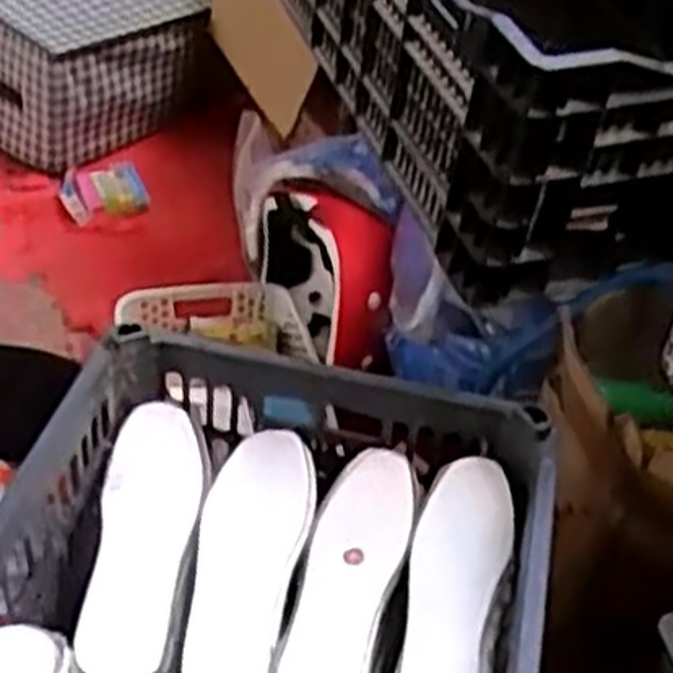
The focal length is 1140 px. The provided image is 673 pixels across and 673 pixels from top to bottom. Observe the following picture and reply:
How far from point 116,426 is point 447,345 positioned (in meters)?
0.323

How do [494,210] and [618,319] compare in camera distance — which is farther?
[618,319]

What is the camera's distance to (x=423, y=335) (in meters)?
1.052

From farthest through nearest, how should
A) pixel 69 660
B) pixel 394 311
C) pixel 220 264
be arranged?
pixel 220 264, pixel 394 311, pixel 69 660

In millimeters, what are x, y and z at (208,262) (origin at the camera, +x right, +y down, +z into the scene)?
(-162, -94, 1432)

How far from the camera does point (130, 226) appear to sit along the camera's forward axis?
146.7 cm

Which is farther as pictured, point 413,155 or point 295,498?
point 413,155

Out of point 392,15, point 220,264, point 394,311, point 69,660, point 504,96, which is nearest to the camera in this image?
point 69,660

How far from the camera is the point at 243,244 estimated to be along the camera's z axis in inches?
54.17

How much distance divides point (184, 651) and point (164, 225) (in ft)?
2.665

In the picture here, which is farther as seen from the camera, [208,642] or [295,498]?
[295,498]

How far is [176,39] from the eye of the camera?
60.78 inches

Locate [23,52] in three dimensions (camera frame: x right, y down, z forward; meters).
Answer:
(-0.411, -0.373, 1.467)

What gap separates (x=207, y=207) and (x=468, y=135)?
2.198ft

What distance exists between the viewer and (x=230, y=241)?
4.627ft

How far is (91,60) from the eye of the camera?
1.464 meters

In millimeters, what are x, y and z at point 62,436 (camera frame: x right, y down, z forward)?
(-194, 70, 804)

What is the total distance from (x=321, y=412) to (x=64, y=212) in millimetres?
736

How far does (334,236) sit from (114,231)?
449mm

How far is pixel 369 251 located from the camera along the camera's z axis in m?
1.132

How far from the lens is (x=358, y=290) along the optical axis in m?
1.137

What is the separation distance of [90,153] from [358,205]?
553 millimetres

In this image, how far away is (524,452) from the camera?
2.629 feet
